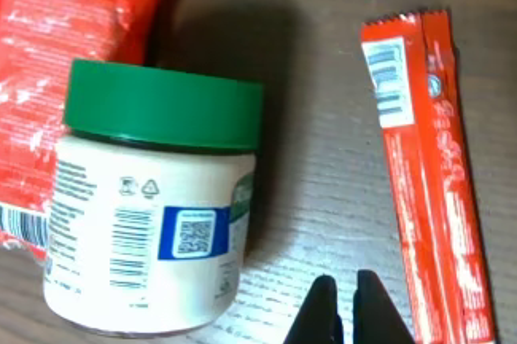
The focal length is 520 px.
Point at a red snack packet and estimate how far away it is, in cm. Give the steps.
Position in the image: (408, 40)
Edges: (400, 223), (476, 211)
Apparent size = √((476 - 400)² + (223 - 211)²) = 77 px
Actual size ≈ 2.8 cm
Distance = focal length · actual size / apparent size = 520 · 2.8 / 77 = 18.9 cm
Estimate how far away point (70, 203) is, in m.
0.157
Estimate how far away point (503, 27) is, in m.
0.191
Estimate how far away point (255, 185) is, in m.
0.213
